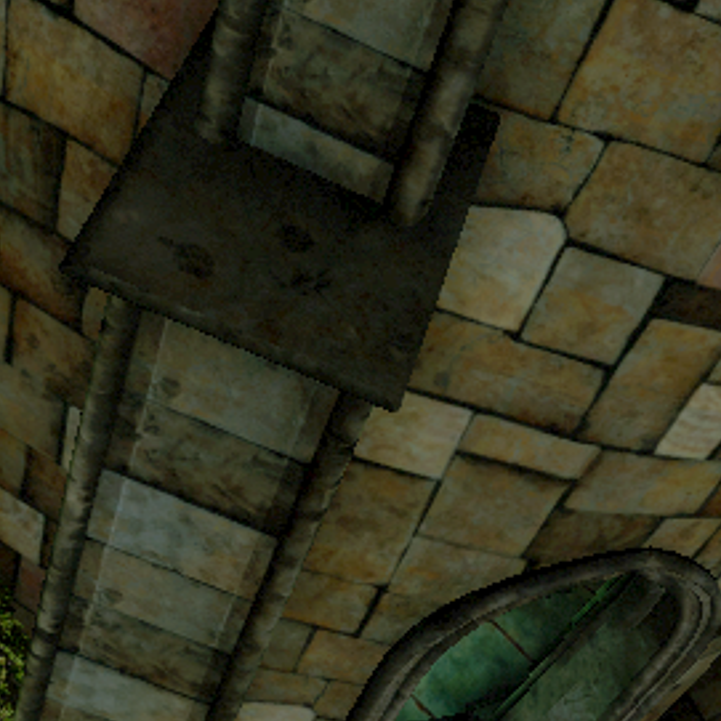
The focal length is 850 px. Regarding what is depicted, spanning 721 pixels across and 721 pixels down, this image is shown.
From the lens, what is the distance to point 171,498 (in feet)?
10.8

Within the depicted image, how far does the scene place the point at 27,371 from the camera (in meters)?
4.11

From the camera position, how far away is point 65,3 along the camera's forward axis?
2.96m

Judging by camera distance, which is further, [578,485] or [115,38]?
[578,485]

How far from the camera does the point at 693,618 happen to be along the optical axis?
15.8 ft

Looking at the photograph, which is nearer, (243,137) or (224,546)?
(243,137)

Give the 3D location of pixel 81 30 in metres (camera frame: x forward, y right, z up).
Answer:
(2.98, -0.91, 1.11)

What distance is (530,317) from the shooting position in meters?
3.12

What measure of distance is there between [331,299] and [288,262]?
17 cm

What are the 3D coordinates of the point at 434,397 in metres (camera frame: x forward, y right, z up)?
(3.44, 0.32, -0.14)

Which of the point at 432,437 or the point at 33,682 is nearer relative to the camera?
the point at 432,437

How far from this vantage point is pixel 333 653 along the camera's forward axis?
4729 millimetres

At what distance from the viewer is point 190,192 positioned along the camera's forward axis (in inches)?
102

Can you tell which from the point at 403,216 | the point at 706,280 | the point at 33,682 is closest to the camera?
the point at 403,216

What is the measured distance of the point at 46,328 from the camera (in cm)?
389

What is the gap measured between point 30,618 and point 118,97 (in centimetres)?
341

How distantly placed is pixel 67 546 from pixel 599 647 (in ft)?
12.2

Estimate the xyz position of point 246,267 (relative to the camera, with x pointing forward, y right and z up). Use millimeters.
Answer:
(2567, -316, 279)

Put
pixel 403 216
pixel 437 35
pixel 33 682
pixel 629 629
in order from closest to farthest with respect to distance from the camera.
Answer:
pixel 437 35 → pixel 403 216 → pixel 33 682 → pixel 629 629

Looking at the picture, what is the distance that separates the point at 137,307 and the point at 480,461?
5.23ft

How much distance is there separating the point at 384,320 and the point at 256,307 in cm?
37

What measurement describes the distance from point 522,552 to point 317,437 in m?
1.57

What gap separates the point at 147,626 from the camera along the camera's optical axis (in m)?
3.77
